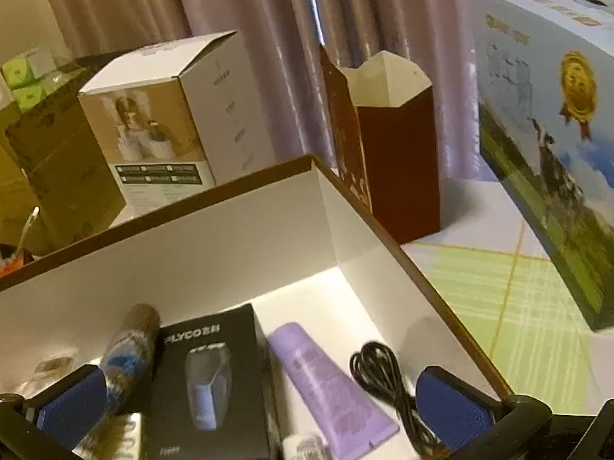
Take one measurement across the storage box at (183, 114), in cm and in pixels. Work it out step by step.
Actual span: about 18.1 cm
Edge pixels: (100, 146), (255, 87)
Span in pixels = sqrt((255 - 100)^2 + (146 - 87)^2) = 166 px
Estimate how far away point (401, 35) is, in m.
1.126
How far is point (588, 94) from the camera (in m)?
0.234
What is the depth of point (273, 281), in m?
0.411
